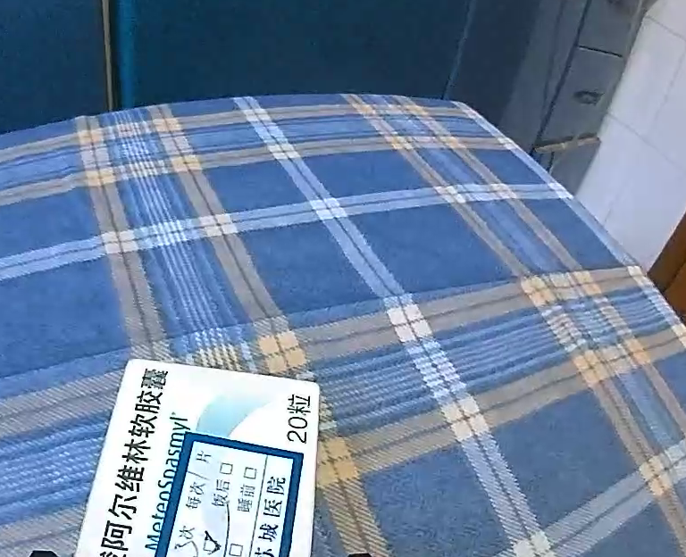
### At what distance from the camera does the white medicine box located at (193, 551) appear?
The white medicine box located at (193, 551) sits about 9.8 centimeters away.

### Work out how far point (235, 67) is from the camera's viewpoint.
Roughly 47.0 centimeters.

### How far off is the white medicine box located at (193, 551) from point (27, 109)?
Around 37.2 centimeters.

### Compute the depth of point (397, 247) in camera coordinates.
22.1 centimeters from the camera.

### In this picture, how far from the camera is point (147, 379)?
Its depth is about 12.6 centimeters.

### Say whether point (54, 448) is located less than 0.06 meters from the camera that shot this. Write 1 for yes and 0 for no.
0

